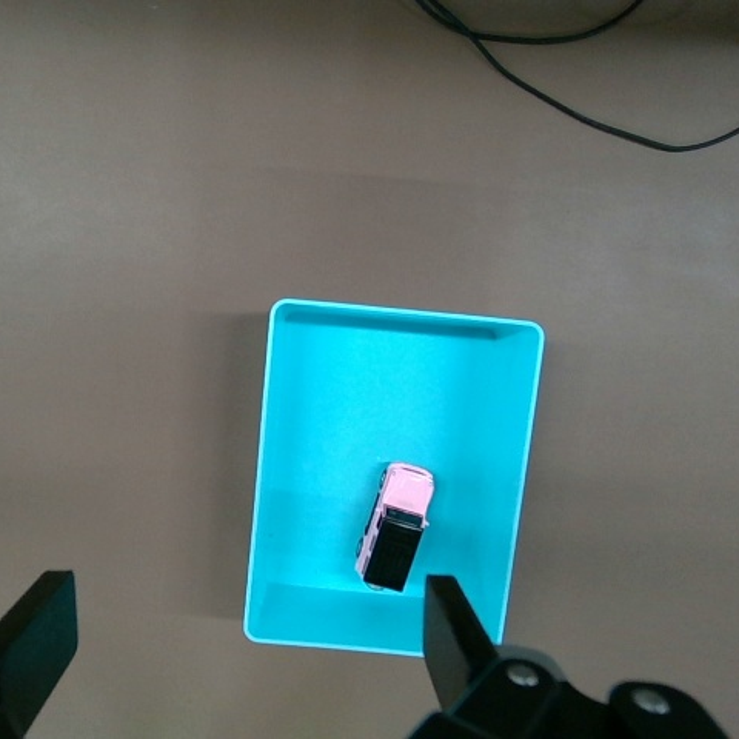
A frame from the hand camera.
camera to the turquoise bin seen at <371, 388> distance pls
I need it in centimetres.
roughly 62.5 cm
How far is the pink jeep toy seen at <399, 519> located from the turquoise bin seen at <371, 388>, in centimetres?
roughly 13.5 cm
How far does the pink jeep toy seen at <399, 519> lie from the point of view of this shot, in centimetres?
roughly 58.9 cm
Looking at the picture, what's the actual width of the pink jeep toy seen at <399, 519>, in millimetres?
roughly 53 mm
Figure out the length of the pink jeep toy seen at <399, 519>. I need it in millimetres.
roughly 127 mm
